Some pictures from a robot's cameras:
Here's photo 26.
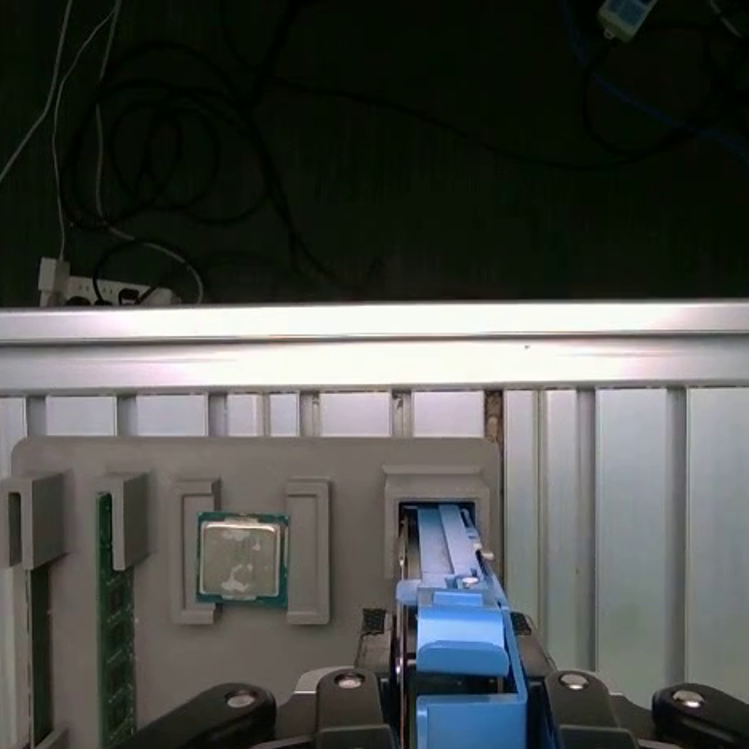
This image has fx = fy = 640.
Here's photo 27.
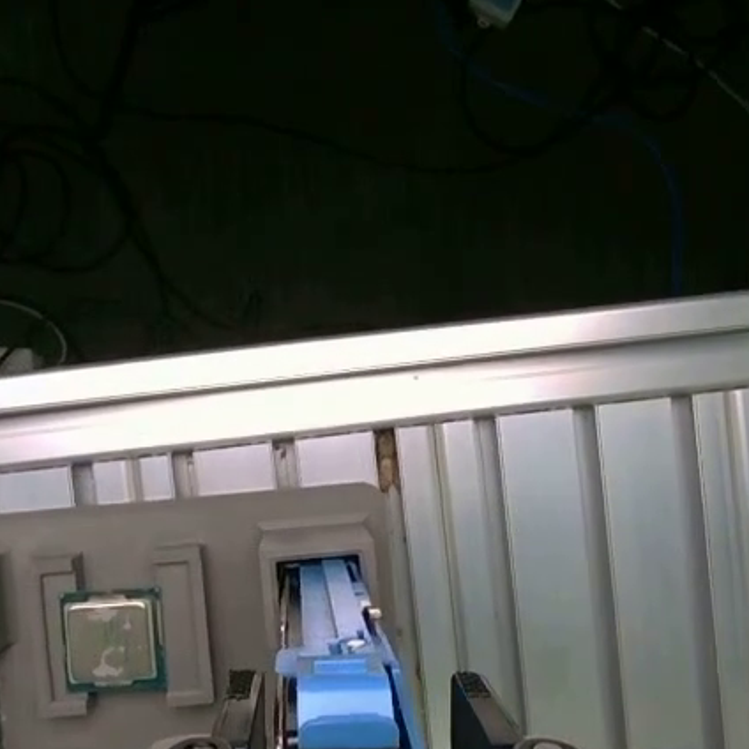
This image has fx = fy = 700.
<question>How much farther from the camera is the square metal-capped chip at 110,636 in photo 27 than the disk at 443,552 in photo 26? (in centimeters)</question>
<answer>7.6 centimeters</answer>
